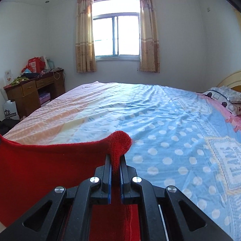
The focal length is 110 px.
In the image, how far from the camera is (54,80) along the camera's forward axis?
1825 millimetres

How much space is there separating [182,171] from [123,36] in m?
2.218

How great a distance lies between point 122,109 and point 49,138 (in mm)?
368

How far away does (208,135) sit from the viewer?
0.379 m

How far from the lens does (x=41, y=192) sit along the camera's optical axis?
119 millimetres

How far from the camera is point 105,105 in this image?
638mm

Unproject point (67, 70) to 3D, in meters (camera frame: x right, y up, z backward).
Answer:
(-1.079, 1.057, -2.021)

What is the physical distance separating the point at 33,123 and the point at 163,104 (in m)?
0.725

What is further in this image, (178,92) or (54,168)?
(178,92)

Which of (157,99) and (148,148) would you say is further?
(157,99)

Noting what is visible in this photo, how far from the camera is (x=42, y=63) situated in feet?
5.460

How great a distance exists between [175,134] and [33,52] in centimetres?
271.1

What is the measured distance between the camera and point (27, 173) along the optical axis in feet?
0.429

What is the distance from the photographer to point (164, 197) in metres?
0.060

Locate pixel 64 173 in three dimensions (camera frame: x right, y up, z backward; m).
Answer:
(-0.077, -0.073, -0.132)

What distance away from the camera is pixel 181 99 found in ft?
2.604

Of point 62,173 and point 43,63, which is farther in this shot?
point 43,63

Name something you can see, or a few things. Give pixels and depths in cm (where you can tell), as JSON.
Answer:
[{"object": "red sweater", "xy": [44, 167], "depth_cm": 13.7}, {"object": "headboard", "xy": [238, 76]}, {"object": "bed", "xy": [159, 115], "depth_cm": 54.3}]
